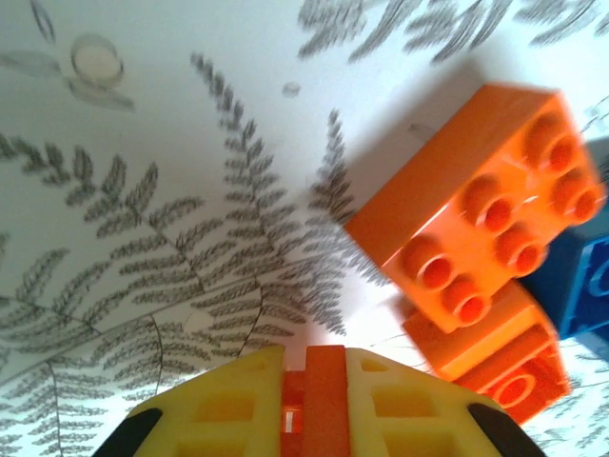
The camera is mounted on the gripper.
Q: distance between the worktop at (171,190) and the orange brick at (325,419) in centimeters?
5.4 centimetres
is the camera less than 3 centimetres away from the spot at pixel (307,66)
nope
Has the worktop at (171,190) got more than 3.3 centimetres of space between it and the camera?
yep
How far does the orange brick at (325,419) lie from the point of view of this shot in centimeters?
7.1 centimetres
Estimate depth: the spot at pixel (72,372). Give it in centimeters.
8.5 centimetres
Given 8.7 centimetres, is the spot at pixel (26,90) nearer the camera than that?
yep
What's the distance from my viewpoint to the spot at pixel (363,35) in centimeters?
7.2 centimetres
